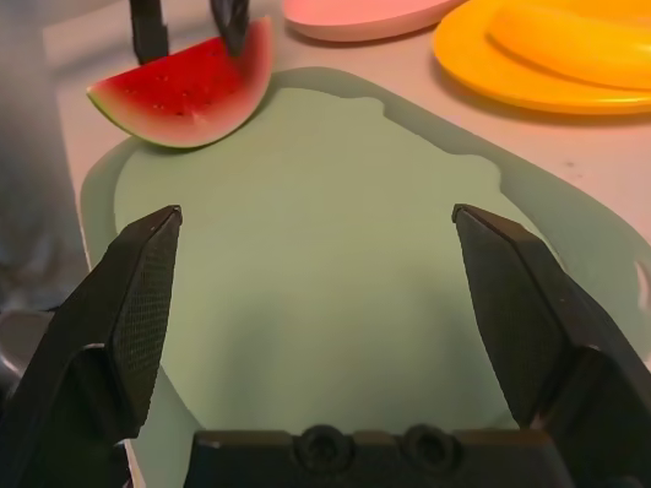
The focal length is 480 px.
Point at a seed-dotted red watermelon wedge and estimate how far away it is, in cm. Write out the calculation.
Position in the image: (188, 98)
Opposite edges: (119, 126), (272, 66)
Apparent size = √((272 − 119)² + (126 − 66)²) = 164 px
True size ≈ 11.2 cm
Depth = focal length × true size ÷ apparent size = 480 × 11.2 ÷ 164 = 32.8 cm
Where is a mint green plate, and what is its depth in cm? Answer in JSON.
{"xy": [324, 309], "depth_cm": 21.0}
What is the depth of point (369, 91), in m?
0.329
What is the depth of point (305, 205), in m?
0.260
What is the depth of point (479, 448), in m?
0.061
